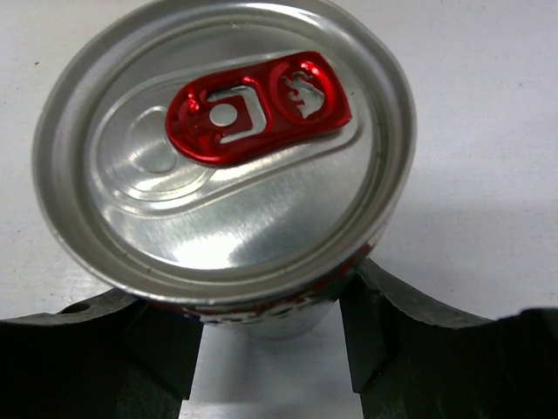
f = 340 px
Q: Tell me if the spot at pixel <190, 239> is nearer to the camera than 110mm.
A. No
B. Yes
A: B
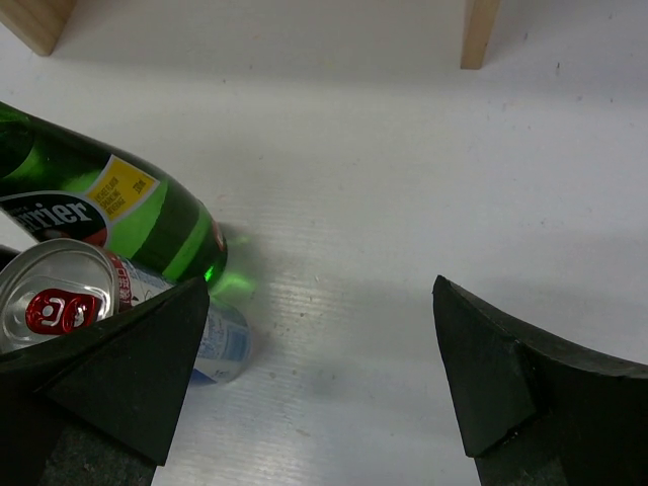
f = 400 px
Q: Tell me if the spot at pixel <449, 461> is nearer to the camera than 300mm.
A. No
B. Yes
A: B
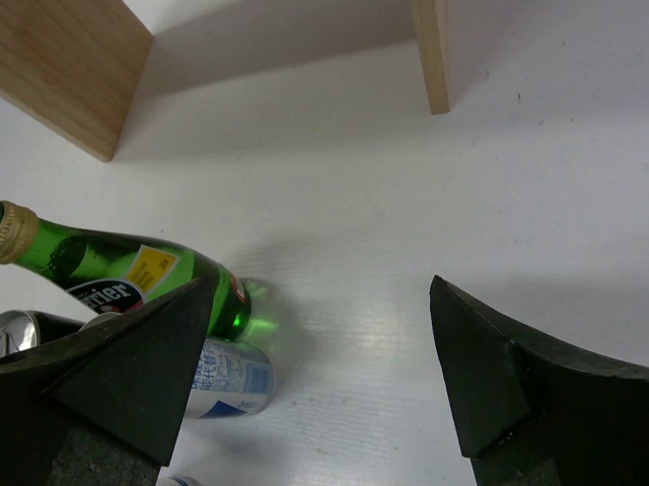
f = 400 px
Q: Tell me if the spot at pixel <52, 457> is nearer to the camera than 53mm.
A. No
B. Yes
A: A
